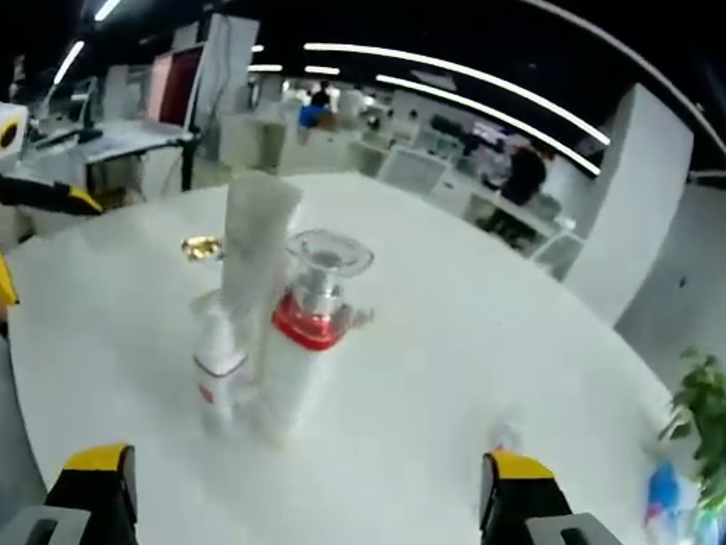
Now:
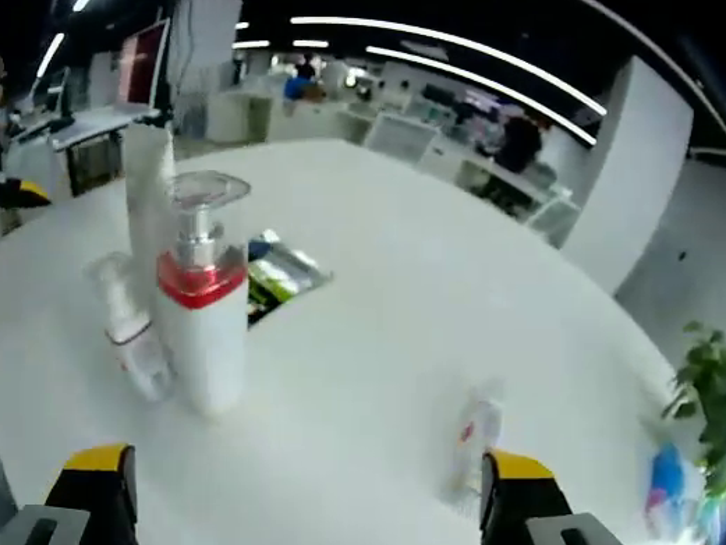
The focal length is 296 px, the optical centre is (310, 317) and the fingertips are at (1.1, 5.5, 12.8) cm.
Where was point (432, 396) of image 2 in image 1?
[464, 422]
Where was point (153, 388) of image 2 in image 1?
[231, 415]
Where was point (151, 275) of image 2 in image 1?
[263, 316]
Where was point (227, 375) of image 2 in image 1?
[308, 407]
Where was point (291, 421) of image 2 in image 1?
[349, 446]
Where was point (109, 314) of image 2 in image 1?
[211, 347]
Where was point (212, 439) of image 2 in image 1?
[274, 461]
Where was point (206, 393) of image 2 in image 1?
[290, 423]
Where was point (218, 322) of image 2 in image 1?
[326, 363]
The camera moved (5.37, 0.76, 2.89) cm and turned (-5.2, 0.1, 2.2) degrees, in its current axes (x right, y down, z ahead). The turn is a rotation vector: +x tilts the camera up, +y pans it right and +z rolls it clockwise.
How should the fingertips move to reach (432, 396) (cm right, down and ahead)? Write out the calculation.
Match in image 1: (464, 422)
Lens distortion: too large to triangulate
Estimated depth: about 25.3 cm
Right of the camera: about 11.4 cm
Down from the camera: about 7.4 cm
From the fingertips = (right, down, depth) - fingertips = (11.4, 7.4, 25.3) - (1.1, 5.5, 12.8) = (10.3, 1.9, 12.5) cm
Between the fingers? no
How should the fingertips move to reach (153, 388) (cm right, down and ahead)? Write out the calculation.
Match in image 1: (231, 415)
Lens distortion: too large to triangulate
Estimated depth: about 18.9 cm
Right of the camera: about -11.4 cm
Down from the camera: about 5.2 cm
From the fingertips = (right, down, depth) - fingertips = (-11.4, 5.2, 18.9) - (1.1, 5.5, 12.8) = (-12.5, -0.3, 6.1) cm
Between the fingers? no
